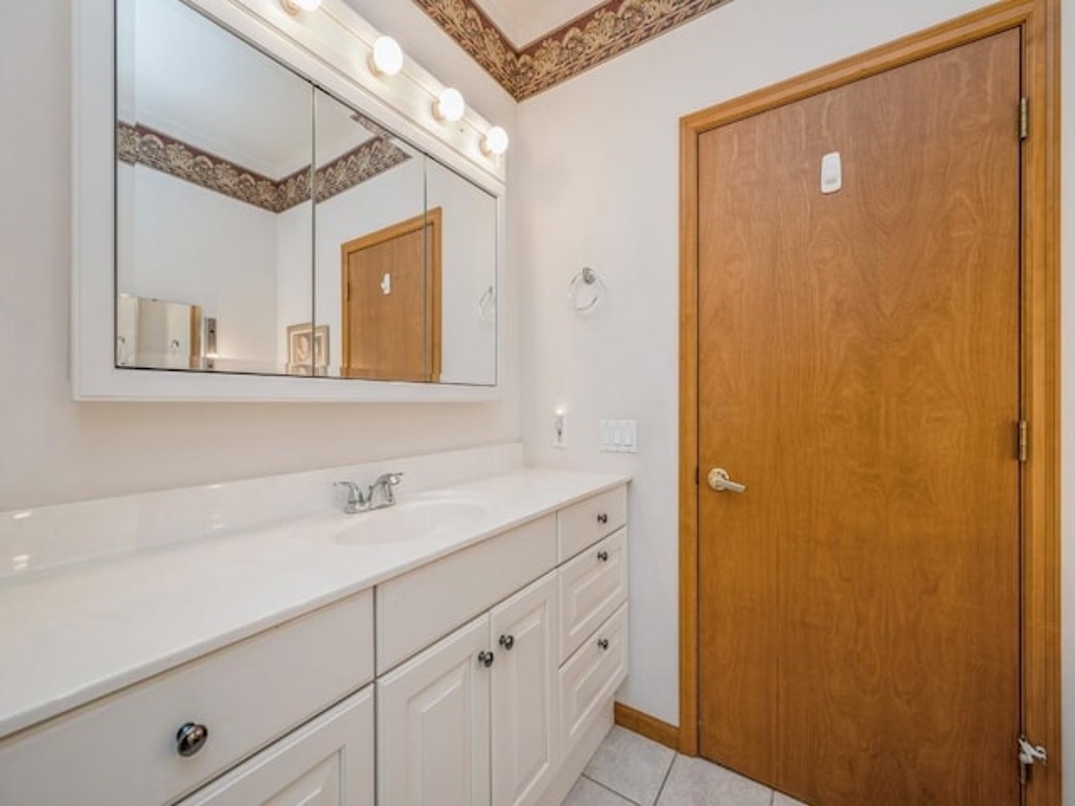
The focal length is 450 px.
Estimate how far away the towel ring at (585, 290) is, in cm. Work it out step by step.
Edges: (585, 265), (585, 314)
Actual size ≈ 18.2 cm
Size in the image = 314 - 265 = 49 px
Depth = focal length * actual size / size in the image = 450 * 18.2 / 49 = 167.1 cm
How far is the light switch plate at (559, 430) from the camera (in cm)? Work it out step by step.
Edges: (559, 413), (559, 447)
Actual size ≈ 13.2 cm
Size in the image = 447 - 413 = 34 px
Depth = focal length * actual size / size in the image = 450 * 13.2 / 34 = 174.7 cm
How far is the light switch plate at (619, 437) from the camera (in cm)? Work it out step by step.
Edges: (600, 435), (637, 435)
Actual size ≈ 13.2 cm
Size in the image = 637 - 600 = 37 px
Depth = focal length * actual size / size in the image = 450 * 13.2 / 37 = 160.5 cm
